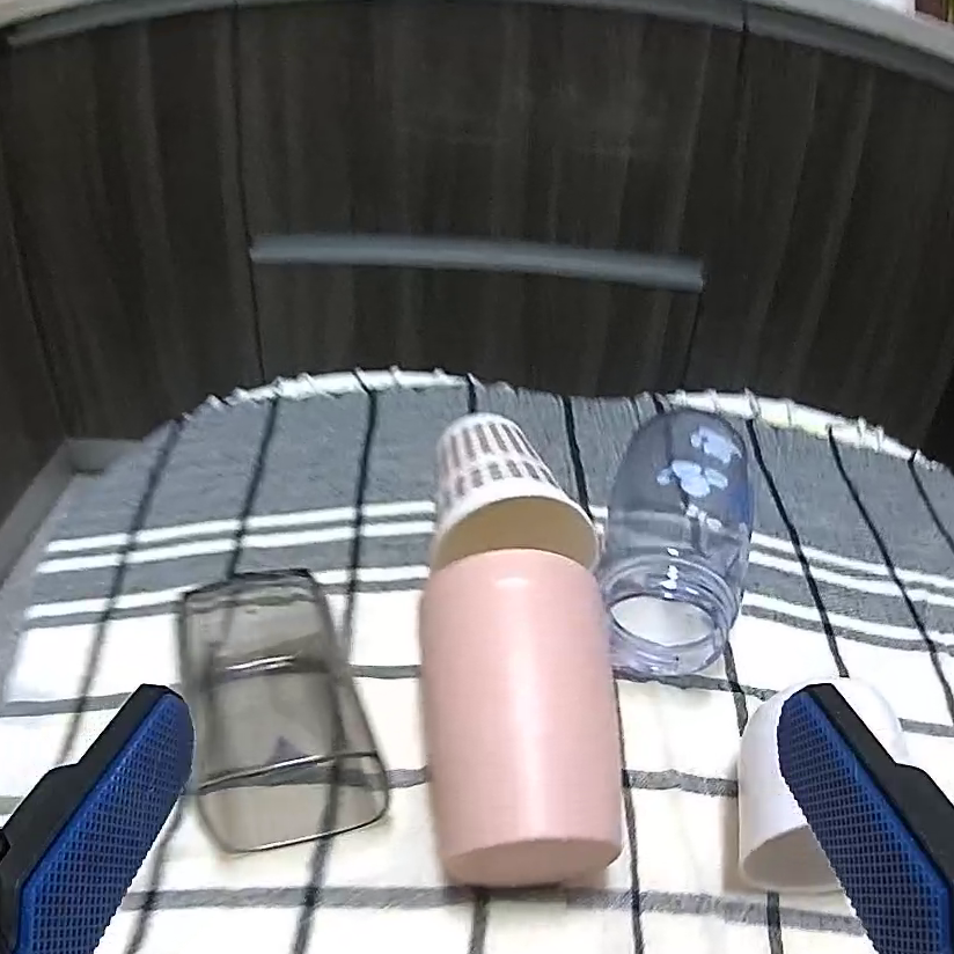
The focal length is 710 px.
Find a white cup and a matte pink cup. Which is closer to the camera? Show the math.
White cup: pixel (779, 855), depth ≈ 20.3 cm
Matte pink cup: pixel (515, 624), depth ≈ 24.0 cm
Compare the depths: 20.3 < 24.0
Answer: white cup
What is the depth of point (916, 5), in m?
0.802
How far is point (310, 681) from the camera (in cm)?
28.6
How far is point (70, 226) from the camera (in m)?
0.835
